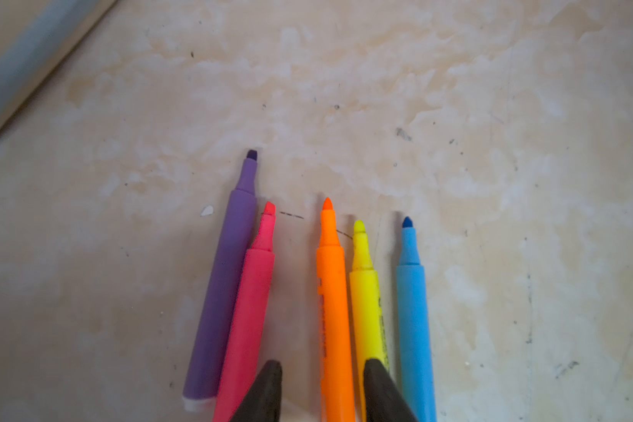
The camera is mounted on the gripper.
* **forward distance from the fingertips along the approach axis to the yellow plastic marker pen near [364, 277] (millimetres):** 44
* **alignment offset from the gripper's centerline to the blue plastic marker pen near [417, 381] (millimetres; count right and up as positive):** 46, -28
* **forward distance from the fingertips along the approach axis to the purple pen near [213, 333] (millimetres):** 24
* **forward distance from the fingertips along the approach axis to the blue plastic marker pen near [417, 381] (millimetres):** 16
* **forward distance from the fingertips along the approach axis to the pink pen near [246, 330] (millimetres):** 26
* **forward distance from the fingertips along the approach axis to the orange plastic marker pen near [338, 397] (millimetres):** 10
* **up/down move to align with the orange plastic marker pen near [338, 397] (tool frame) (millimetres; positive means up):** -29
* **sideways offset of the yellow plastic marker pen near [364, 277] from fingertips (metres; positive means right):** 0.022
